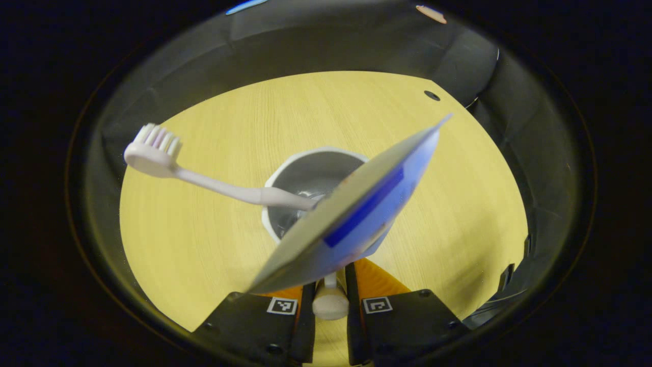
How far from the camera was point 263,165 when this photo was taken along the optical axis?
21.1 cm

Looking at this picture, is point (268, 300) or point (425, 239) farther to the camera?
point (425, 239)

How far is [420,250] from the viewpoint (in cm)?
17.6

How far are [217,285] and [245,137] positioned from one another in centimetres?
26.0

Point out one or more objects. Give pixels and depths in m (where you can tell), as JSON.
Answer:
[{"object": "blue toothpaste tube", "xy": [356, 214]}, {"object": "wooden desktop", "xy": [214, 244], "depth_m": 0.174}, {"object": "white cup", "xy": [285, 171]}, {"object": "white toothbrush", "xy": [204, 184]}]

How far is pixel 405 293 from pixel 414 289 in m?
0.151

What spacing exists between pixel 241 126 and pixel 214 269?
0.263 metres

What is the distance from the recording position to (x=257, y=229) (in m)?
0.181

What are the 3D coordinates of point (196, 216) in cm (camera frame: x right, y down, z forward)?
(-19.7, 5.0, 18.6)

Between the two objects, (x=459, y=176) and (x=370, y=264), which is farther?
(x=459, y=176)

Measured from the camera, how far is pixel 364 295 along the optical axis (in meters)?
0.070

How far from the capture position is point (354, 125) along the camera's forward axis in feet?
0.807

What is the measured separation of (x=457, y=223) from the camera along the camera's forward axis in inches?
7.46

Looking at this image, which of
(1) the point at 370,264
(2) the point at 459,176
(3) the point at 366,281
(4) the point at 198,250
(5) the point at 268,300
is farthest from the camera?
(2) the point at 459,176

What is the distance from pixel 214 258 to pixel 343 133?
0.284 m

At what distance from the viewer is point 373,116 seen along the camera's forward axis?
10.11 inches

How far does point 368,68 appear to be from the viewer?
0.345m

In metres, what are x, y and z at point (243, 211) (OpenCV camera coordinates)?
(-0.107, 0.035, 0.190)
